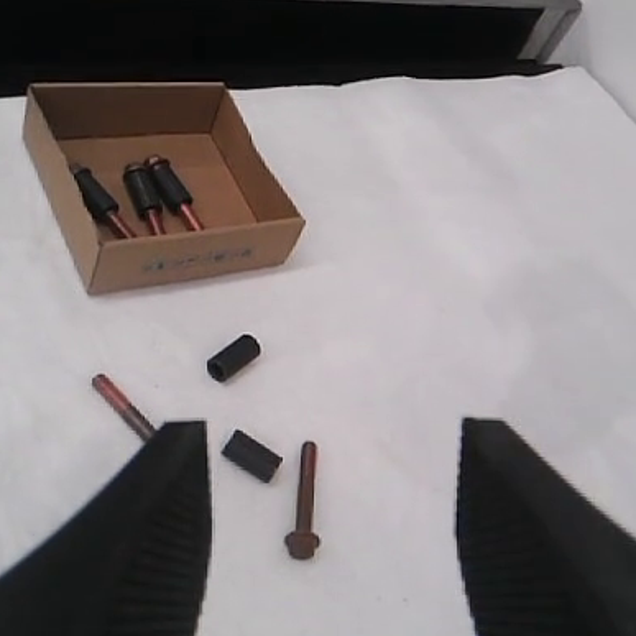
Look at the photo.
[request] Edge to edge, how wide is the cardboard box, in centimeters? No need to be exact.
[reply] 16 cm
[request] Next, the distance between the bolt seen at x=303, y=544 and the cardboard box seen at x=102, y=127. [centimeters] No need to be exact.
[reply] 34 cm
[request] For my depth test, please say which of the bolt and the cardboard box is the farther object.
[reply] The cardboard box
